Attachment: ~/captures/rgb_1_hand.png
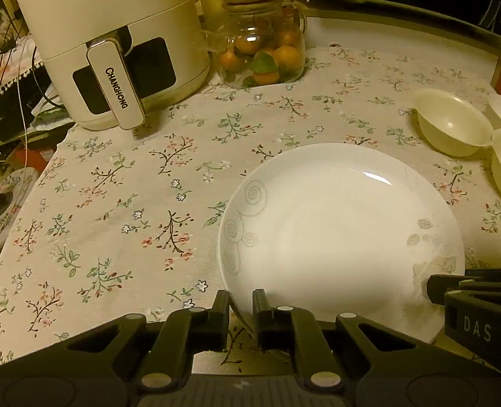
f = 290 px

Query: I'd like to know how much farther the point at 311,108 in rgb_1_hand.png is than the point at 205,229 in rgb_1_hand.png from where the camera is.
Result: Looks like 9.6 centimetres.
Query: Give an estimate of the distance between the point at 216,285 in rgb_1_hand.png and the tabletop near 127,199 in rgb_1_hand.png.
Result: roughly 14.2 centimetres
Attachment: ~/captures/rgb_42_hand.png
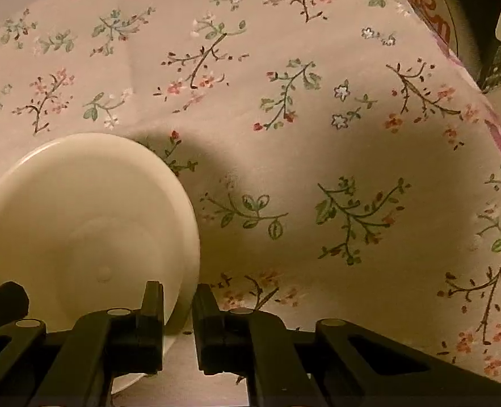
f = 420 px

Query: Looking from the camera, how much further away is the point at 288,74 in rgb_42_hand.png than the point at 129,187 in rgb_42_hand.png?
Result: It's 6.3 centimetres farther away.
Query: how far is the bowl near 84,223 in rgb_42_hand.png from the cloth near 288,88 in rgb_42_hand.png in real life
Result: Roughly 13.6 centimetres in a straight line.
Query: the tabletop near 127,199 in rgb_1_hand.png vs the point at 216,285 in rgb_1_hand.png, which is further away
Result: The tabletop near 127,199 in rgb_1_hand.png is further away.
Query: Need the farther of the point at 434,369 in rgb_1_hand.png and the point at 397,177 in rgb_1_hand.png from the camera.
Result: The more distant is the point at 397,177 in rgb_1_hand.png.
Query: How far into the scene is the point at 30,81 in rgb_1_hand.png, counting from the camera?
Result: It's roughly 55.5 centimetres from the lens.
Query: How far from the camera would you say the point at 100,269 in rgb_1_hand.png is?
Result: Its depth is about 23.4 centimetres.
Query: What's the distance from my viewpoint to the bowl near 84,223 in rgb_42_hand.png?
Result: About 18.7 centimetres.
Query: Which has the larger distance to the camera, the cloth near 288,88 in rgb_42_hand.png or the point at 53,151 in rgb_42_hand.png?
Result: The cloth near 288,88 in rgb_42_hand.png is further away.
